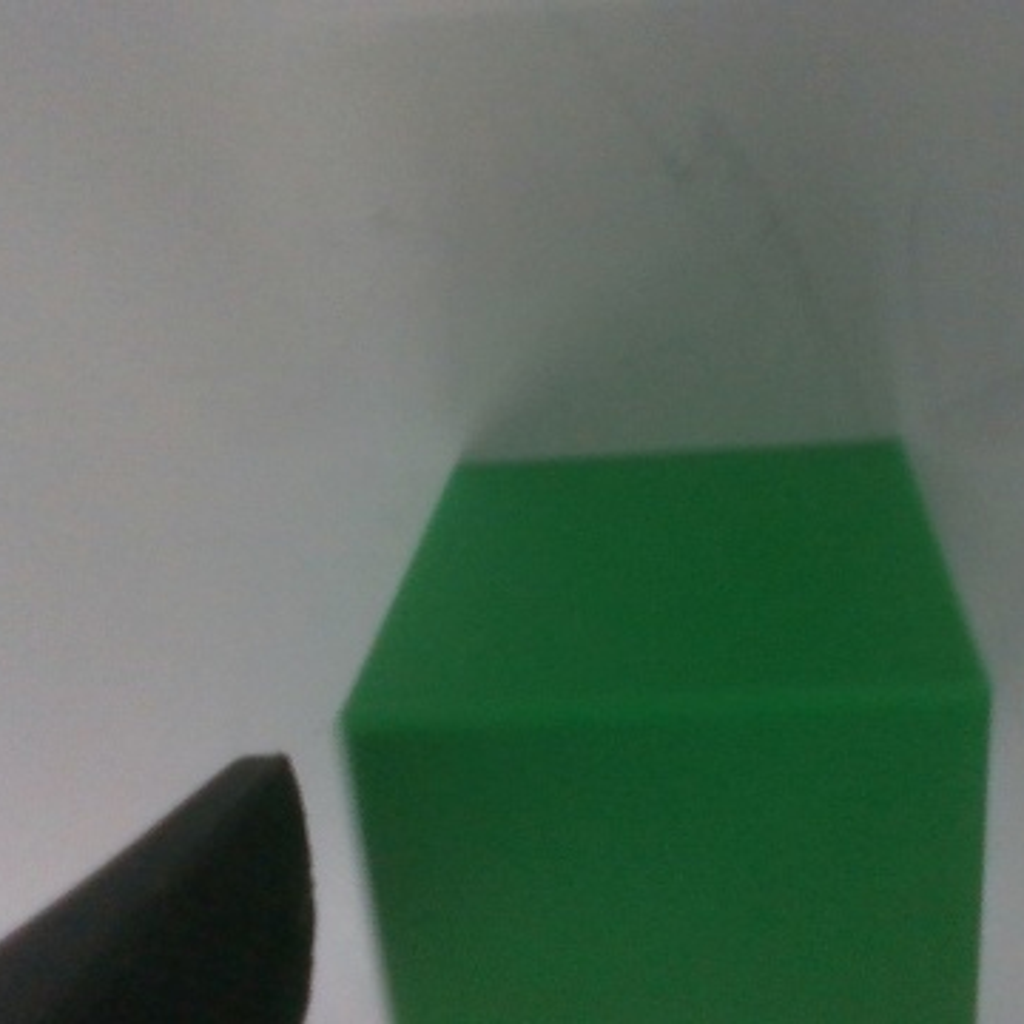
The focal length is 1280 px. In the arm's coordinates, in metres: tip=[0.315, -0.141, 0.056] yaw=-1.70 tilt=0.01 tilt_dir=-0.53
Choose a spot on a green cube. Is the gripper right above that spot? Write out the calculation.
Green cube: pixel (664, 723)
Spot straight below the gripper: (723, 827)
Error right in the picture ≈ -0.005 m
Error up in the picture ≈ 0.020 m
Picture right, in the arm's axes = (cos(yaw), sin(yaw)) = (cos(-1.70), sin(-1.70)) = (-0.129, -0.992)
Picture up, in the arm's axes = (-sin(yaw), cos(yaw)) = (0.992, -0.129)
Move = error right × picture right + error up × picture up = -0.005 × (-0.129, -0.992) + 0.020 × (0.992, -0.129) = (0.020, 0.002) m
Goal = tip + move = (0.315, -0.141) + (0.020, 0.002) = (0.335, -0.139) m
Length of the move = √(0.020² + 0.002²) = 0.02010 m
Lined up (within 0.02 m)? 0.02010 ≥ 0.02, so no
